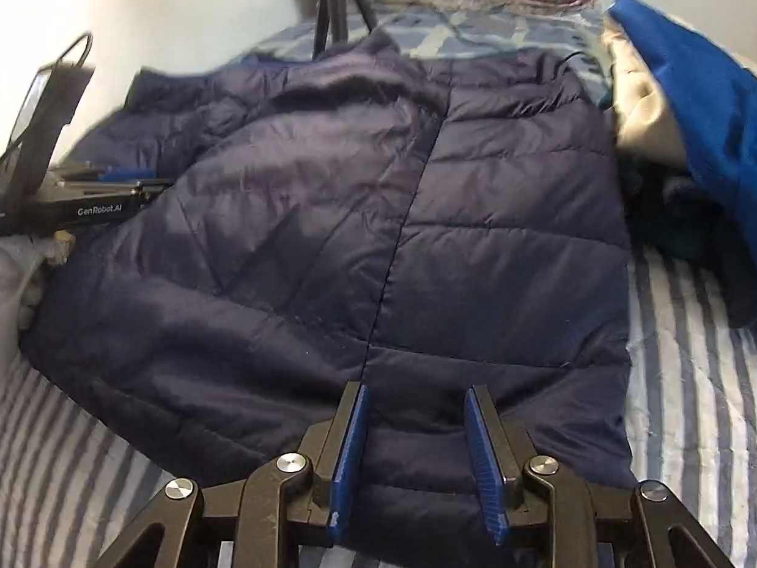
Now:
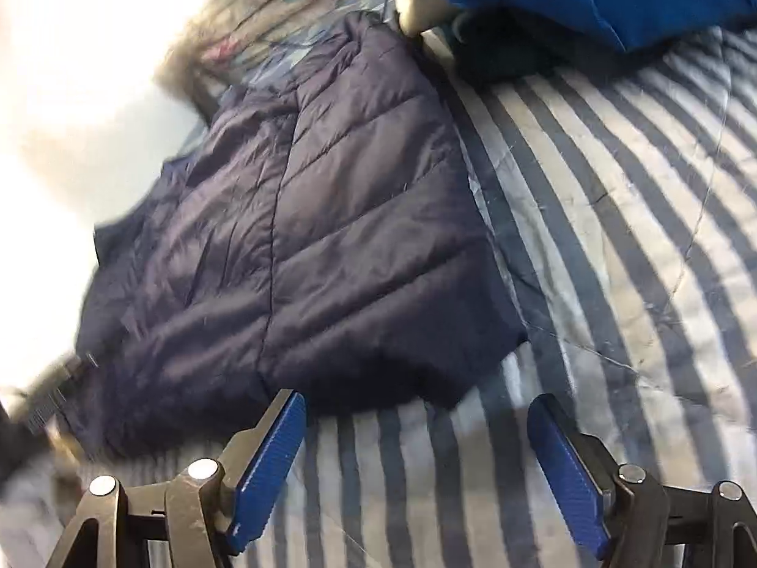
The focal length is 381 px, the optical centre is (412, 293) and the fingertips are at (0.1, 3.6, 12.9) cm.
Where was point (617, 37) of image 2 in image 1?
out of view
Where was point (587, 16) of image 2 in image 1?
out of view
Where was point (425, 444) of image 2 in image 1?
out of view
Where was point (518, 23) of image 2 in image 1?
[717, 221]
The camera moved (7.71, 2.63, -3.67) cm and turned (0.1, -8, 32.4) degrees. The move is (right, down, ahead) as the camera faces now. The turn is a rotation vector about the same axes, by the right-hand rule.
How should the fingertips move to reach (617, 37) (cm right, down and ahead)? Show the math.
Same point in image 1: out of view, so can't triangulate
Depth by eye ≈ 13.3 cm
Right of the camera ≈ 10.0 cm
Down from the camera ≈ -12.4 cm
Offset = (right, down, depth) − fingertips = (10.0, -12.4, 13.3) − (0.1, 3.6, 12.9) = (9.9, -16.0, 0.4) cm
Is that point where the fingertips would close? no
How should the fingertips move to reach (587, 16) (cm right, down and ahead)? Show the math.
Same point in image 1: out of view, so can't triangulate
Depth by eye ≈ 12.8 cm
Right of the camera ≈ 8.2 cm
Down from the camera ≈ -12.9 cm
Offset = (right, down, depth) − fingertips = (8.2, -12.9, 12.8) − (0.1, 3.6, 12.9) = (8.1, -16.5, -0.1) cm
Is that point where the fingertips would close? no
